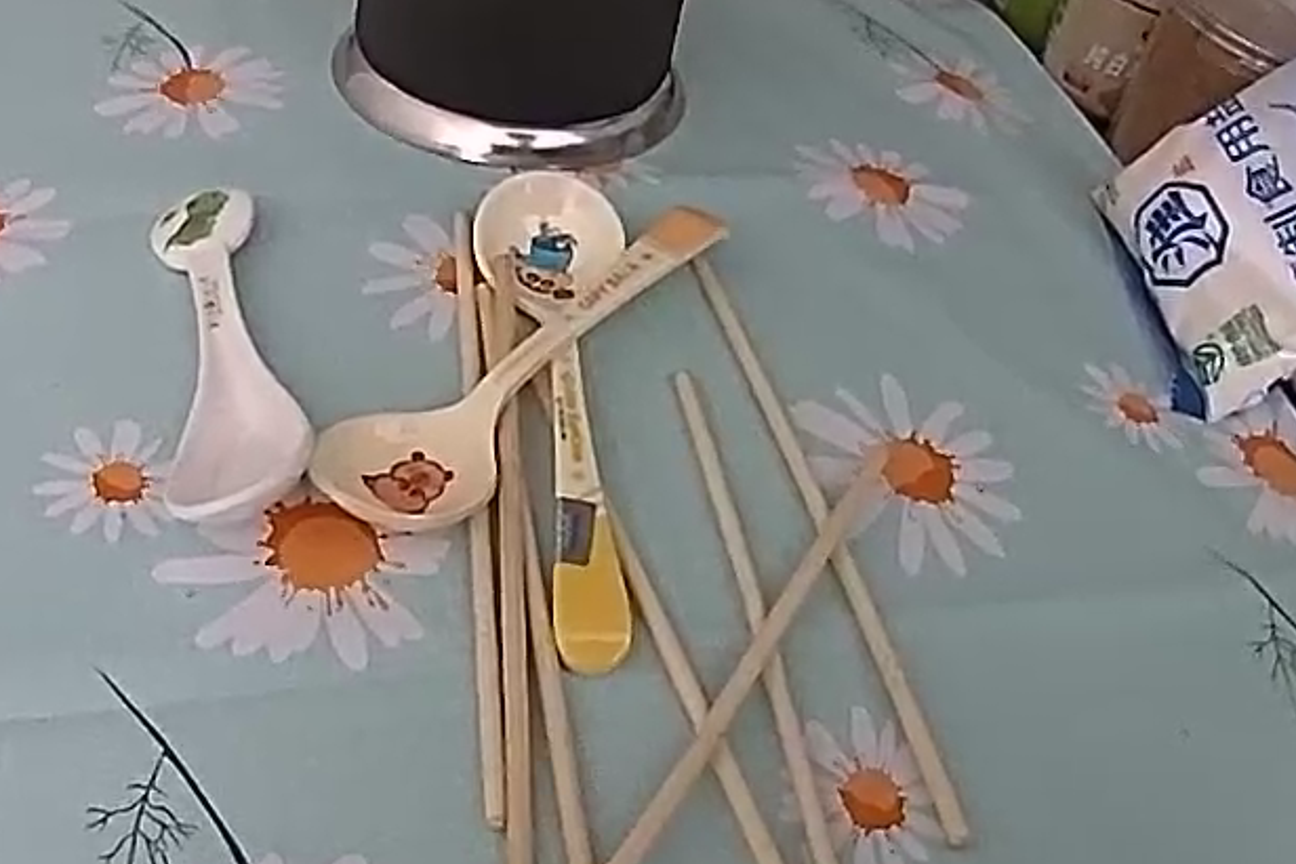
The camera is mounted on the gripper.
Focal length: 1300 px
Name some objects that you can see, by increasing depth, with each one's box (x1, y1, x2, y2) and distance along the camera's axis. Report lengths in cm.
1. white spoon: [149, 189, 313, 523], 30.4 cm
2. spoon with yellow handle: [307, 206, 726, 532], 30.7 cm
3. spoon with yellow handle: [471, 170, 633, 675], 35.9 cm

